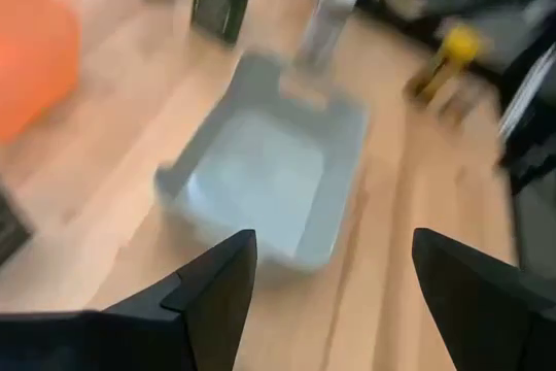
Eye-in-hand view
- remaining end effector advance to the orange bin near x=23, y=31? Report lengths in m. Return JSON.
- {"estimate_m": 0.243}
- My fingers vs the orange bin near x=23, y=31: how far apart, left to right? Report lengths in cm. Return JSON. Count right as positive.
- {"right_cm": -26.9}
